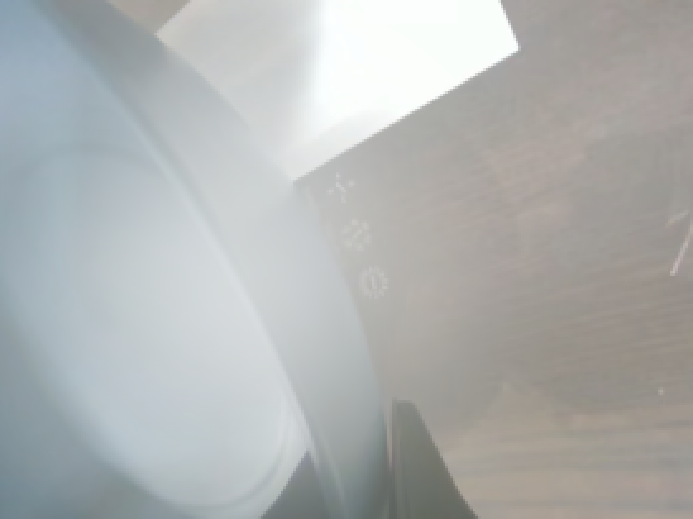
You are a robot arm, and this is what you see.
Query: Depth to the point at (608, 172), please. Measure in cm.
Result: 11.0
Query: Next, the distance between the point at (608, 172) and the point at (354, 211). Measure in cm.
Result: 7.0
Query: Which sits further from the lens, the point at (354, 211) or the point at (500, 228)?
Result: point at (354, 211)
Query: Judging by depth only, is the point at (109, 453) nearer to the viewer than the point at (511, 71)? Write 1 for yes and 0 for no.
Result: 0
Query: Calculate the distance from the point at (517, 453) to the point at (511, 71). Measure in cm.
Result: 10.5
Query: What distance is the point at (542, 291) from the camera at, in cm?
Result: 12.2
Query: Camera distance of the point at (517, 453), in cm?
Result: 13.2
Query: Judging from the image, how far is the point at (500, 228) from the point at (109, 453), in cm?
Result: 14.9
